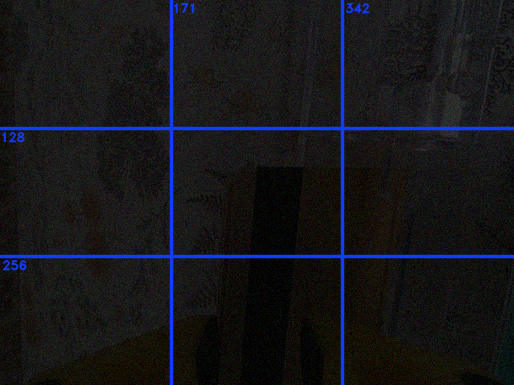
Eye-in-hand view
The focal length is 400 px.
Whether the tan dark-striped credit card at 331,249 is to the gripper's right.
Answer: yes
